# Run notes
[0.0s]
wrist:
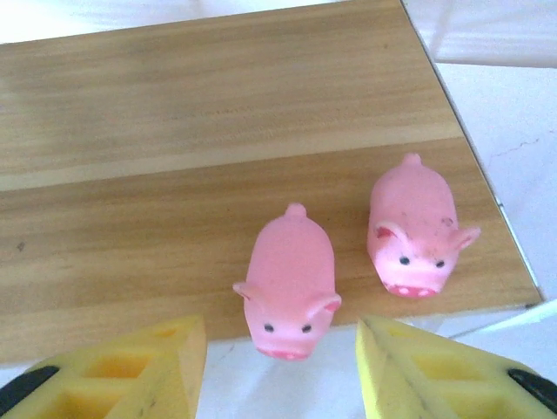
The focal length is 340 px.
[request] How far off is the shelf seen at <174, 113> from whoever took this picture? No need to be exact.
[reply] approx. 18 cm
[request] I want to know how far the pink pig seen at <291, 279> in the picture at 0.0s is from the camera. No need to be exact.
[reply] approx. 11 cm
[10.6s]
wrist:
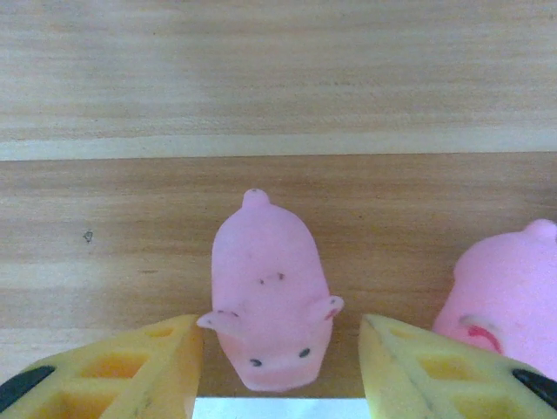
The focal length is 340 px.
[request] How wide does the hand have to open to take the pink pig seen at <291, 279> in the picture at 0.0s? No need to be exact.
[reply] approx. 3 cm
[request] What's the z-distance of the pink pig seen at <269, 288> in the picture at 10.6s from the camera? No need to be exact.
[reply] approx. 8 cm
